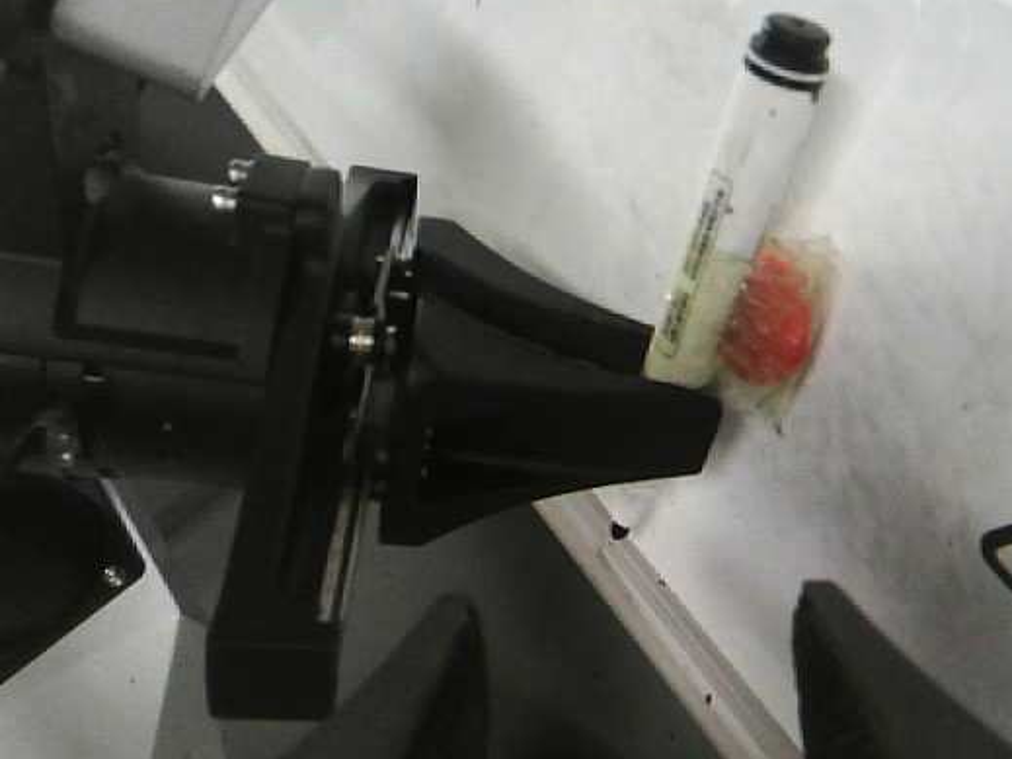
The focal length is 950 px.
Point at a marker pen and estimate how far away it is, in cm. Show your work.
Pixel: (782, 77)
Edges: (681, 384), (801, 19)
Apparent size = √((801 − 681)² + (384 − 19)²) = 384 px
Physical size ≈ 7.9 cm
Distance from the camera = focal length × physical size / apparent size = 950 × 7.9 / 384 = 19.5 cm
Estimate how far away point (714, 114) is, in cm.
22.3
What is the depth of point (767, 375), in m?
0.217
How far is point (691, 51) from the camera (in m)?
0.225
